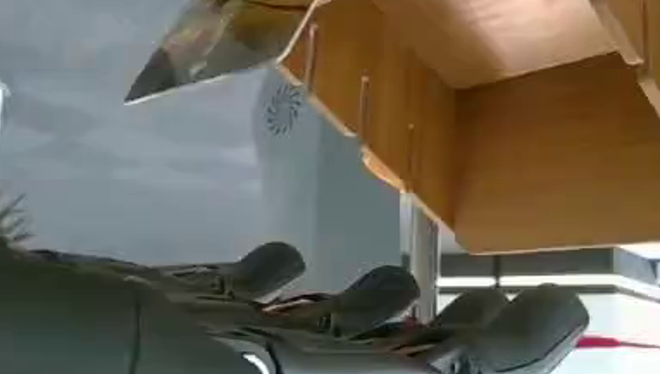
Input: Do you think pixel (207, 2) or pixel (390, 221) is closer to the camera? Answer in JSON.
Output: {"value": "pixel (207, 2)"}
Input: Distance from camera to pixel (78, 88) minus distance to pixel (490, 202): what is it? I need it in m. Answer in JSON.
Output: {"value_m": 2.80}
Input: Who's closer to the camera, pixel (616, 292) or pixel (78, 45)? Answer in JSON.
Output: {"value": "pixel (78, 45)"}
Input: Distance from pixel (364, 83) to pixel (390, 221)? I need it in m. Answer in JSON.
Output: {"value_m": 1.06}
Input: From pixel (490, 202), how far is pixel (78, 45)? I need it in m. Answer in JSON.
Output: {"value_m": 2.59}
Input: What's the distance to pixel (364, 83) from the camera position? I need it in m. Answer in JSON.
Output: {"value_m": 0.24}
Input: need distance pixel (616, 292) to pixel (78, 88)
I need it in m. Answer in JSON.
Output: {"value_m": 4.01}
